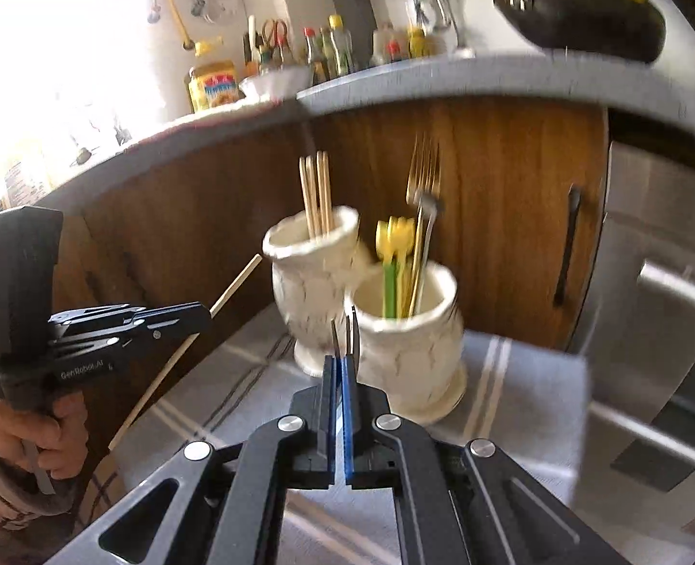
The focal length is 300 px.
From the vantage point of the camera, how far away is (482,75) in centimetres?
22.4

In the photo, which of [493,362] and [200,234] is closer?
[493,362]

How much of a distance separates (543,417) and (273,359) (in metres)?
0.300

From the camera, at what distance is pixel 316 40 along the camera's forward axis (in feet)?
2.018

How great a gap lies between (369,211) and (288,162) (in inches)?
6.75

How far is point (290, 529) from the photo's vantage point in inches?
6.67

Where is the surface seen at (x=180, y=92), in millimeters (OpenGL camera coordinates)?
(-528, 620, -701)

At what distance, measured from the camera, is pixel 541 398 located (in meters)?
0.220

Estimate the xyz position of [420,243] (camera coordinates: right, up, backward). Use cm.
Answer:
(5.8, 3.1, -22.9)

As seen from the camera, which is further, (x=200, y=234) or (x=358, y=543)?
(x=200, y=234)

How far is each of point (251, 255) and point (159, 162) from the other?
0.751 feet

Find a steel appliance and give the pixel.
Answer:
[667,291]

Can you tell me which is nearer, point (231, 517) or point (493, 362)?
point (231, 517)

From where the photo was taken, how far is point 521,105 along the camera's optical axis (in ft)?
0.766

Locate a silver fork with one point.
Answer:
(349, 331)

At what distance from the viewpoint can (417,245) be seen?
22.5 cm

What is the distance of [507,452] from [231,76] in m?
1.030

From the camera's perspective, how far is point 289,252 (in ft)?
0.714

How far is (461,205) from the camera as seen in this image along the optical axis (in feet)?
1.192
